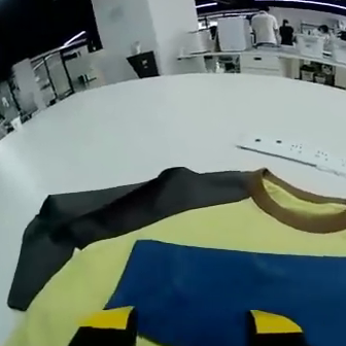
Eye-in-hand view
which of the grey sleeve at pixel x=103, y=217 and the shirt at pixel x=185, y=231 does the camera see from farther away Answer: grey sleeve
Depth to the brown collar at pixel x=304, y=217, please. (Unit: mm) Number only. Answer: 185
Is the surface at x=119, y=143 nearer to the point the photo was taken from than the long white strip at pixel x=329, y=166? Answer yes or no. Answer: No.
